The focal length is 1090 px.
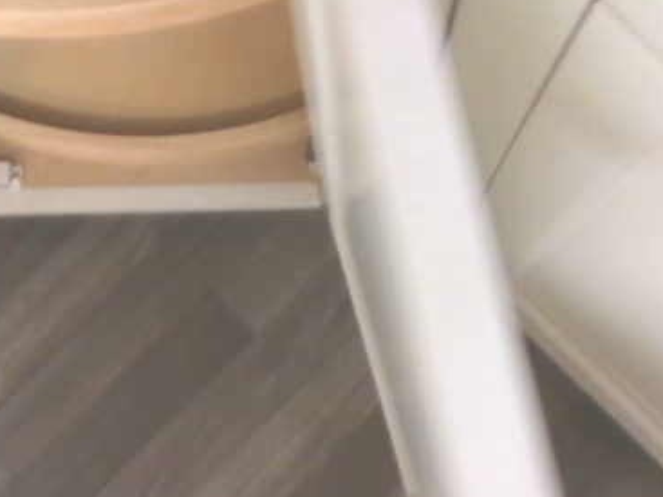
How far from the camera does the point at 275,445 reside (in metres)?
1.022

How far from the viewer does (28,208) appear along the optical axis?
0.966 metres

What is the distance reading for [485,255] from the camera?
23.3 cm

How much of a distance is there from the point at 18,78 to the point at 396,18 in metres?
0.760

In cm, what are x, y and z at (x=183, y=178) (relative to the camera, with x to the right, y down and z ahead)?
(-12.9, -6.1, 95.5)

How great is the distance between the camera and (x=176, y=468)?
102.3 cm

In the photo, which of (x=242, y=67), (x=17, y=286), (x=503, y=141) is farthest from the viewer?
(x=17, y=286)

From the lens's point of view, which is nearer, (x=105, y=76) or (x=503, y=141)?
(x=503, y=141)

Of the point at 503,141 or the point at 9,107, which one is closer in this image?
the point at 503,141

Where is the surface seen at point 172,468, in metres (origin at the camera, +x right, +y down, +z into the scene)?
(-0.149, 0.207, 1.023)

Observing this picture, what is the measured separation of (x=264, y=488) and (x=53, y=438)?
0.205 metres

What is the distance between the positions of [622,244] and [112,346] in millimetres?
585

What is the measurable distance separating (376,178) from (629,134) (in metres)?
0.250

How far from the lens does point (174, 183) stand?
0.957 meters

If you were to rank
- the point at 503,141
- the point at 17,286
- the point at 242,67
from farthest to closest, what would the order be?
the point at 17,286, the point at 242,67, the point at 503,141

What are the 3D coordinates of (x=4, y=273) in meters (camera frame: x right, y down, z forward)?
(-0.313, 0.024, 1.052)

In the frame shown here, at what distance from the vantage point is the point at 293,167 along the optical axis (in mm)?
948

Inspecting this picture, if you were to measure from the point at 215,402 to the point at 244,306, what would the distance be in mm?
94

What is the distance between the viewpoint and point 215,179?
0.954 metres

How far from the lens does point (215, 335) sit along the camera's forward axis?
3.408ft

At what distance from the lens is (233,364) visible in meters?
1.034

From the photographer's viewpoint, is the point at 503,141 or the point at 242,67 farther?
the point at 242,67

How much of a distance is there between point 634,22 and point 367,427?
679 mm
